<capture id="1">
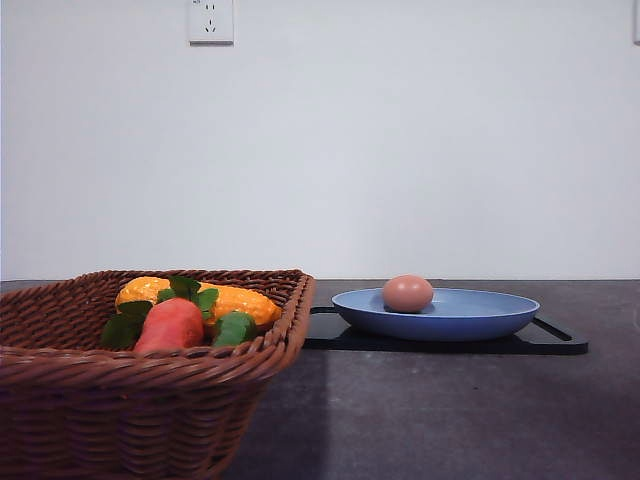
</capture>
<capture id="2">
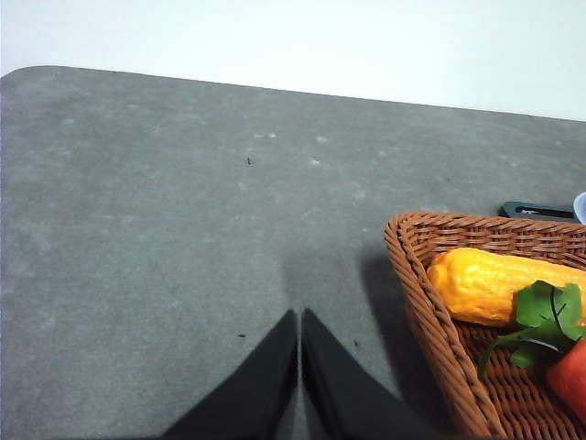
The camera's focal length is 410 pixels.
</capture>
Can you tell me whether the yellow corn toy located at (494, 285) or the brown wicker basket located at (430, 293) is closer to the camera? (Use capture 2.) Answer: The brown wicker basket is closest.
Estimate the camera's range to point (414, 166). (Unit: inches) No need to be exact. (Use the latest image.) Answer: Approximately 21 inches.
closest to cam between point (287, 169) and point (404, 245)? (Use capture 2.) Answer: Should be point (404, 245).
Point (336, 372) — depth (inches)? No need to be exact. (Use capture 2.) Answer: 3 inches.
